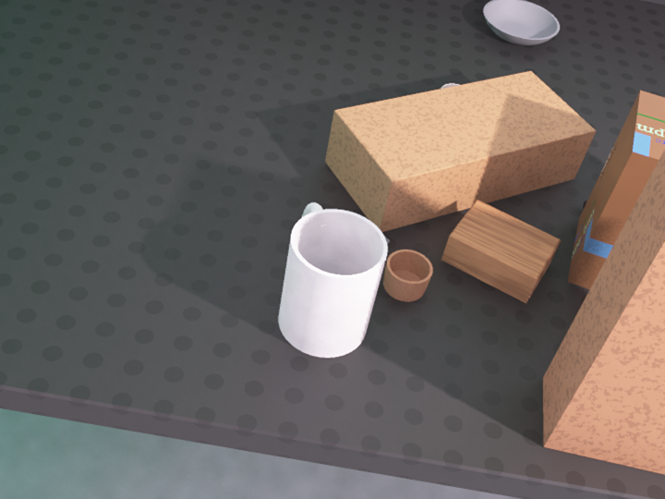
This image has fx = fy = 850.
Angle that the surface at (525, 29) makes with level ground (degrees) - 2°
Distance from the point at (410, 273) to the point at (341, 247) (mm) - 94 mm
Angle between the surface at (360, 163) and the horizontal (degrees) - 90°
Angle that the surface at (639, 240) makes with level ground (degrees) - 90°
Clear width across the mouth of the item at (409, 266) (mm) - 35 mm
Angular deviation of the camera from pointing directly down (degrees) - 46°
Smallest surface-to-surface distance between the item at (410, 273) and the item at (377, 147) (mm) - 46 mm
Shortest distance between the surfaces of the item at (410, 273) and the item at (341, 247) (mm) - 31 mm
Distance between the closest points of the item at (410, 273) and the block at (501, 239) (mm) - 31 mm
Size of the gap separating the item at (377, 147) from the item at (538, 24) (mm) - 141 mm
